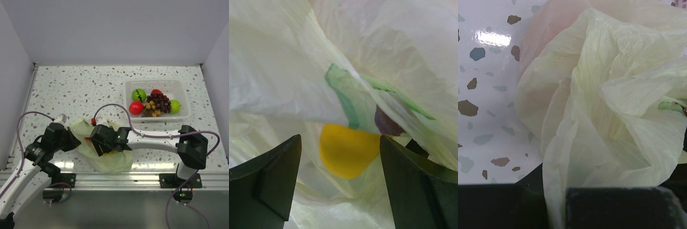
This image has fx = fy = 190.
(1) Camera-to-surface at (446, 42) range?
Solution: 0.168 meters.
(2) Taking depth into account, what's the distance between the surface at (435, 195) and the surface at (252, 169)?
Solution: 0.074 meters.
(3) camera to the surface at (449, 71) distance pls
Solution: 0.172 meters.
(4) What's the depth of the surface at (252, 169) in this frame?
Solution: 0.080 meters.
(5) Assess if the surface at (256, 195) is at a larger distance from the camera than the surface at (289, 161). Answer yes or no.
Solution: No.
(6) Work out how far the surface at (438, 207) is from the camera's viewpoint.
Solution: 0.063 meters.
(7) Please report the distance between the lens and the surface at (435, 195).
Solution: 0.065 meters.
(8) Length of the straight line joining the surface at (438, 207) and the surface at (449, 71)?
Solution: 0.145 meters.
